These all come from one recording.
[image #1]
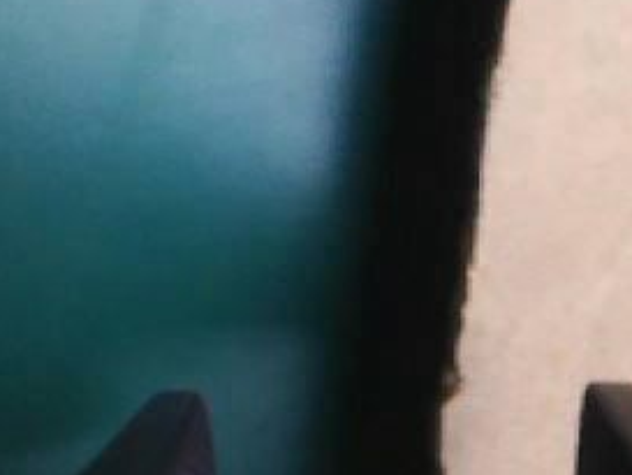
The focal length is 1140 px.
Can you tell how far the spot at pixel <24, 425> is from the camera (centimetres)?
13.7
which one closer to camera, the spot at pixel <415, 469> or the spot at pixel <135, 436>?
spot at pixel <135, 436>
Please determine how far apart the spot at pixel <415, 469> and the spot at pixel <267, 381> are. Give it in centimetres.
2.9
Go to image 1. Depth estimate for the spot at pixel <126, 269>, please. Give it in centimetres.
13.5
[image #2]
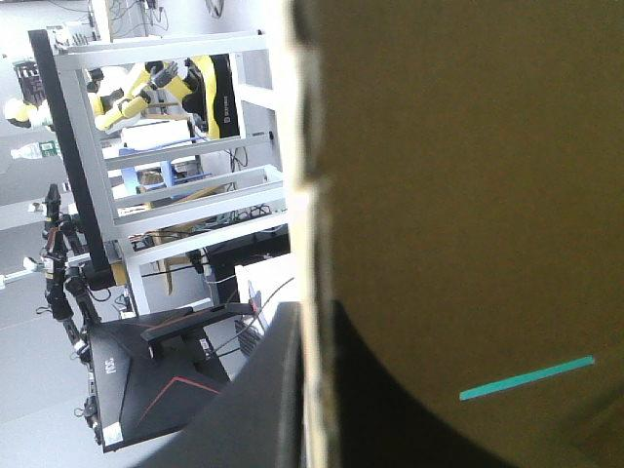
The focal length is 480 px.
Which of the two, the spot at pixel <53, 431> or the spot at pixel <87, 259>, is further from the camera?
spot at pixel <53, 431>
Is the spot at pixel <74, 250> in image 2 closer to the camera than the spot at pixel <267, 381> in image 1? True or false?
false
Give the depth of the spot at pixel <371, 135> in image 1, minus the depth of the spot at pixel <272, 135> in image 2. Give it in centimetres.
-266.3
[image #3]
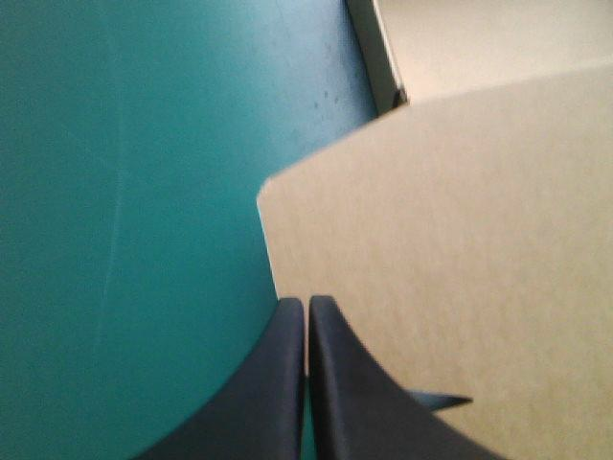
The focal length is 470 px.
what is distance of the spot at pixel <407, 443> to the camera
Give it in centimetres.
6.1
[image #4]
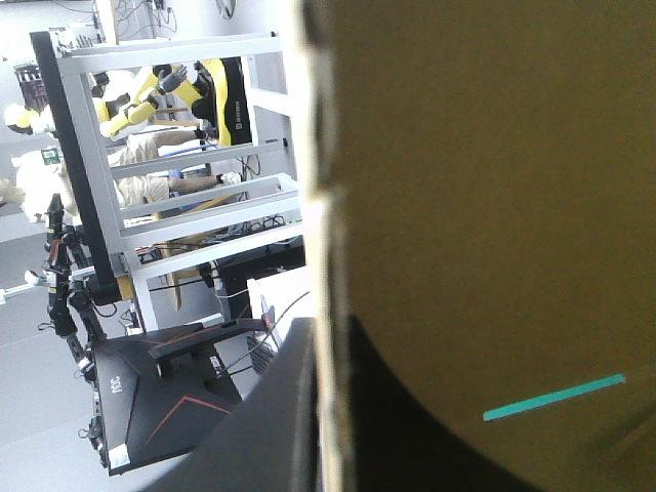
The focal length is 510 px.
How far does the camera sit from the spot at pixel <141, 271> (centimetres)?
186.6
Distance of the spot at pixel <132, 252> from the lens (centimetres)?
187.3
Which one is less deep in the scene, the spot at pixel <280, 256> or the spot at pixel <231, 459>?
spot at pixel <231, 459>
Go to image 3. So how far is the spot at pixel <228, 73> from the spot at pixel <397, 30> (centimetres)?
13.4
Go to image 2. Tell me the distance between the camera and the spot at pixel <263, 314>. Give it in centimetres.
161.4
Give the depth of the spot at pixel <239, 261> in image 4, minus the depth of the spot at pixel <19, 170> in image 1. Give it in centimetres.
199.7
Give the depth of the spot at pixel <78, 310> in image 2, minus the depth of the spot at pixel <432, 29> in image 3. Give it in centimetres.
149.9
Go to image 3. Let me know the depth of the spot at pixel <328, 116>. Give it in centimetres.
34.8
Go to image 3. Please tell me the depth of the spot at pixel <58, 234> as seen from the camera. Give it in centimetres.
33.7
